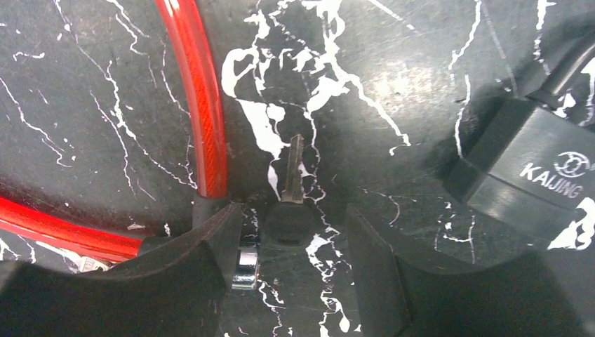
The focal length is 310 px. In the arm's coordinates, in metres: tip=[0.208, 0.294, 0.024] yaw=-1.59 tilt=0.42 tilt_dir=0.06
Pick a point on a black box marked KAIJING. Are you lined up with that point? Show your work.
Black box marked KAIJING: at (533, 175)
Where the gripper would land: (294, 204)
Gap right in the image ≈ 0.096 m
Gap up in the image ≈ 0.028 m
Image right, in the arm's axes = (cos(yaw), sin(yaw)) = (cos(-1.59), sin(-1.59)) = (-0.019, -1.000)
Image up, in the arm's axes = (-sin(yaw), cos(yaw)) = (1.000, -0.019)
Move = gap right * image right + gap up * image up = 0.096 * (-0.019, -1.000) + 0.028 * (1.000, -0.019) = (0.026, -0.097) m
New position = tip + move = (0.208, 0.294) + (0.026, -0.097) = (0.234, 0.197) m
Distance to move = sqrt(0.026^2 + (-0.097)^2) = 0.100 m
Lined up (within 0.02 m)? 0.100 >= 0.02, so no
